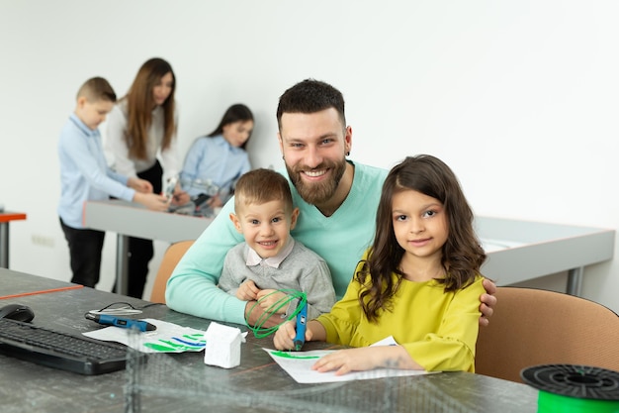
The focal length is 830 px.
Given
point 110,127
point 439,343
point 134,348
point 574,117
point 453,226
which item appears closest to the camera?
point 134,348

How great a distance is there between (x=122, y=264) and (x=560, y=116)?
2219 mm

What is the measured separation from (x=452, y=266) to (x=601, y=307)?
350 millimetres

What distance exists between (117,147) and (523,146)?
2220mm

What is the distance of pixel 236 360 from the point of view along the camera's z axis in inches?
60.5

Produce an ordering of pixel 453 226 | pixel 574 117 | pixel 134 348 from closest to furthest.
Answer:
pixel 134 348, pixel 453 226, pixel 574 117

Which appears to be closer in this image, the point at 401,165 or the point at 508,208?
the point at 401,165

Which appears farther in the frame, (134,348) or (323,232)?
(323,232)

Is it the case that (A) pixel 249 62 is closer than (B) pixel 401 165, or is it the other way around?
(B) pixel 401 165

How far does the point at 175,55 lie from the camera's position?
548cm

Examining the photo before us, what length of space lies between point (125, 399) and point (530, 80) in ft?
10.4

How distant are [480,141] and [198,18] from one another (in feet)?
6.99

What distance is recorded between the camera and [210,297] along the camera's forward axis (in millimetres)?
2006

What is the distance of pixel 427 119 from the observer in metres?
4.40

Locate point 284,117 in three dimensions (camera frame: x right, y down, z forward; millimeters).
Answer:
(-64, -227, 2129)

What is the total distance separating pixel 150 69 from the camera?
4.59 metres

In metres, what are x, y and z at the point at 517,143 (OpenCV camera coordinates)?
(1.02, -0.31, 4.10)

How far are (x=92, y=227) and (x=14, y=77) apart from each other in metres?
2.81

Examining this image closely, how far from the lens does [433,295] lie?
184 centimetres

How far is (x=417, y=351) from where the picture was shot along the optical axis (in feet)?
5.07

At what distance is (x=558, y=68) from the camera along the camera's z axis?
3955 millimetres

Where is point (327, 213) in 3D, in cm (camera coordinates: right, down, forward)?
(5, 2, 220)

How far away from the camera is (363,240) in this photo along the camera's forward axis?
2160mm
